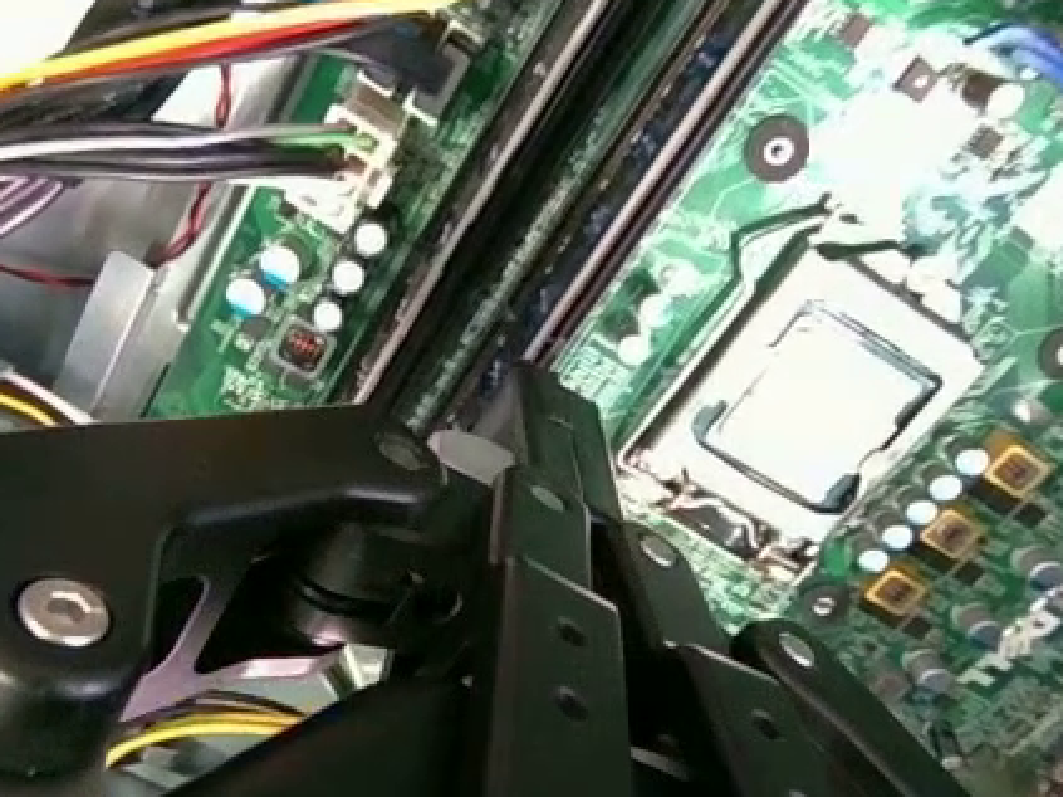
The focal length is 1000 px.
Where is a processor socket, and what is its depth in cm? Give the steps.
Pixel: (833, 373)
Edges: (695, 526), (901, 292)
Span in pixels = sqrt((901 - 695)^2 + (526 - 292)^2) = 312 px
Physical span ≈ 6.4 cm
Distance from the camera = focal length * physical span / span in pixels = 1000 * 6.4 / 312 = 20.5 cm
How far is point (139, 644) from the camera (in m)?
0.075
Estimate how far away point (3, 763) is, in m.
0.071
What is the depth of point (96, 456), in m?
0.091
